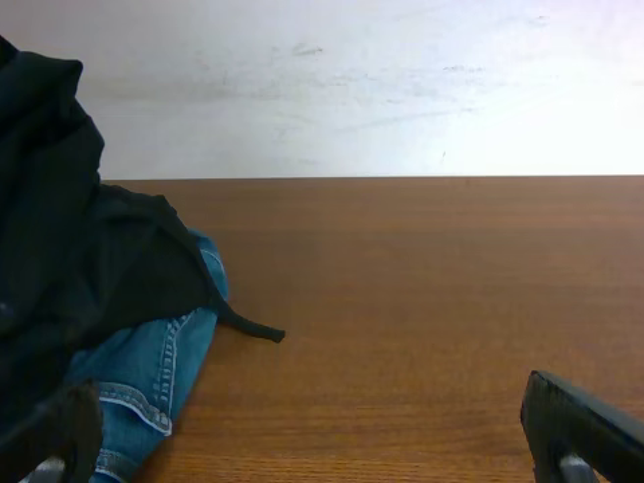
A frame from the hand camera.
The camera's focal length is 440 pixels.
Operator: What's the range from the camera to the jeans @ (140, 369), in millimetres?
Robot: I'd say 286 millimetres.
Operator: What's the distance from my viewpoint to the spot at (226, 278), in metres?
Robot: About 0.390 metres.
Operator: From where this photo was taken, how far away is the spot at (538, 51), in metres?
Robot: I'd estimate 0.535 metres.
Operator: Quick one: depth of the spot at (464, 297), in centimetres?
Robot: The spot at (464, 297) sits about 39.2 centimetres away.
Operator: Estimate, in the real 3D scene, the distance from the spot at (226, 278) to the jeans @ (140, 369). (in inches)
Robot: Around 4.8 inches.
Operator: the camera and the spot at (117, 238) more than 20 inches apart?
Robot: No.
